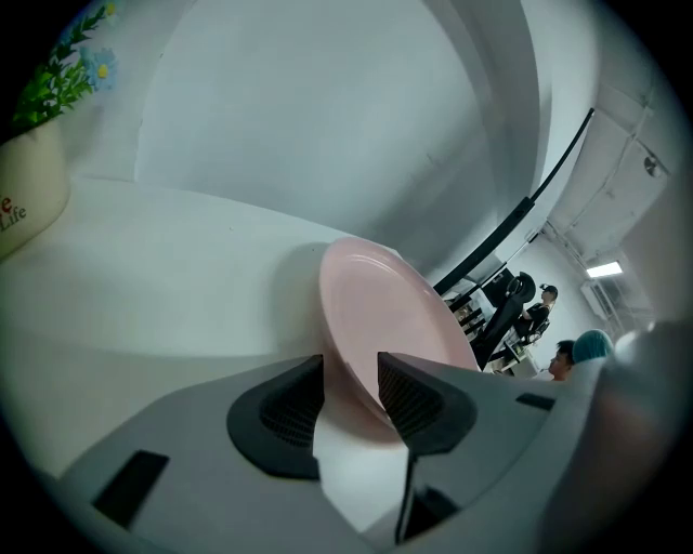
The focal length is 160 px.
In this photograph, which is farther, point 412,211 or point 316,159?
point 412,211

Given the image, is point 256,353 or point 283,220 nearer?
point 256,353

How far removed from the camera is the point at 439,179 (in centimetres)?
51.6

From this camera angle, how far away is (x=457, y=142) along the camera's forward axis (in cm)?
40.7

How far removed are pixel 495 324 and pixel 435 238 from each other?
2.341 feet

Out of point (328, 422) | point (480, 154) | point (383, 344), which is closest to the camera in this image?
point (328, 422)

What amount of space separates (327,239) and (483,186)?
909 mm

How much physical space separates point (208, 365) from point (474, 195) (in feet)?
3.43

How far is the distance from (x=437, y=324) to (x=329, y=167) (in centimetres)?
40.9

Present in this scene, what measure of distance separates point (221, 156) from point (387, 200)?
0.48 meters

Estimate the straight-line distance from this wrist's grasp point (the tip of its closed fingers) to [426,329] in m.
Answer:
0.12

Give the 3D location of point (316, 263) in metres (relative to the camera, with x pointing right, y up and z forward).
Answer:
(-0.039, 0.017, 0.193)

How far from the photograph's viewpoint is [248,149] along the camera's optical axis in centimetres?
25.1

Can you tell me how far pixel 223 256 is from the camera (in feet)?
0.40

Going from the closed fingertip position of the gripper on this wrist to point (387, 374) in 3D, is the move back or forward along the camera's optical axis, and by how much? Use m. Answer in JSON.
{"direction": "back", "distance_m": 0.026}

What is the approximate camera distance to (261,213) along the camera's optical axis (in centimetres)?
19.7

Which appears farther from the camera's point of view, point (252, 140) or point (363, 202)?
point (363, 202)

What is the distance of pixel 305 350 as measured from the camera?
0.367 feet

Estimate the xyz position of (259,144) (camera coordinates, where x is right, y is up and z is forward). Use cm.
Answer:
(-18.4, 27.2, 25.3)

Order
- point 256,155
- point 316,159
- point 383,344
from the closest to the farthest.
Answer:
point 383,344
point 256,155
point 316,159

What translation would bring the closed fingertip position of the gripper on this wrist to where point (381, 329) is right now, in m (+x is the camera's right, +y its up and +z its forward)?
(0.024, 0.002, 0.045)

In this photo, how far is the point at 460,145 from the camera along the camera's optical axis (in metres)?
0.42

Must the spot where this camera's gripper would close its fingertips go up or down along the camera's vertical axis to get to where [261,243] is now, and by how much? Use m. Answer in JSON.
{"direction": "up", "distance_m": 0.089}

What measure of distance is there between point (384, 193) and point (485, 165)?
1.840 feet

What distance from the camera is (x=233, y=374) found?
7.3cm

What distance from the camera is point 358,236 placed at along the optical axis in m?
0.60

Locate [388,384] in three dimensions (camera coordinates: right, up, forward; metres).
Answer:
(0.022, -0.062, 0.083)
